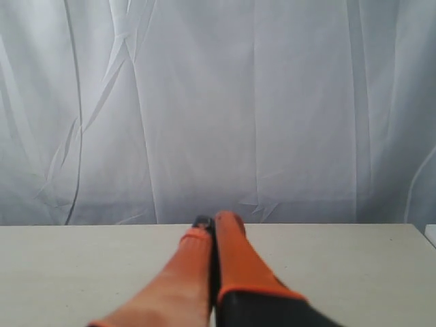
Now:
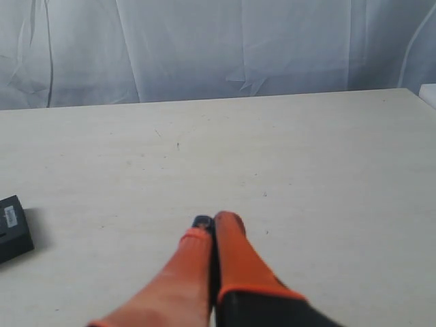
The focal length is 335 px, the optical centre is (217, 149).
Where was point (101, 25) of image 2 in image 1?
[128, 153]
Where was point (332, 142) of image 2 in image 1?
[345, 292]
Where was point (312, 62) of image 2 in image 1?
[321, 192]
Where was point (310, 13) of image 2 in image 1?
[318, 152]
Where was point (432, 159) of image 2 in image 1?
out of view
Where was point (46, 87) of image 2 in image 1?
[69, 202]
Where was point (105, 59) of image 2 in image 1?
[128, 181]
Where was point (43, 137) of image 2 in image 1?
[64, 267]
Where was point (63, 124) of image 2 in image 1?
[83, 250]
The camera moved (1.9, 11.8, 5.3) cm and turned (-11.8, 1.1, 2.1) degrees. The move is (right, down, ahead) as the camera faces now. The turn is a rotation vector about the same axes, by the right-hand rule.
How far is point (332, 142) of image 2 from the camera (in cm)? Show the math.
Match in image 1: (345, 292)
Lens distortion: small
Without the rotation = (345, 292) rotated by (11.8, -1.1, -2.1) degrees = (334, 211)
Parallax in y = 211 - 142 = 69 px
Pixels from centre = 211 - 149 = 62 px
Depth = (focal length * move down - pixels from centre * move ahead) / parallax = (335 * 11.8 - 62 * 5.3) / 69 = (3953 - 328.6) / 69 = 3624.4 / 69 = 52.5 cm
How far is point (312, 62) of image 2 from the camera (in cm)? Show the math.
Match in image 1: (321, 192)
Lens distortion: small
Without the rotation = (321, 192) rotated by (11.8, -1.1, -2.1) degrees = (314, 119)
Parallax in y = 119 - 62 = 57 px
Pixels from centre = 119 - 149 = -30 px
Depth = (focal length * move down - pixels from centre * move ahead) / parallax = (335 * 11.8 - (-30) * 5.3) / 57 = (3953 - (-159)) / 57 = 4112 / 57 = 72.1 cm
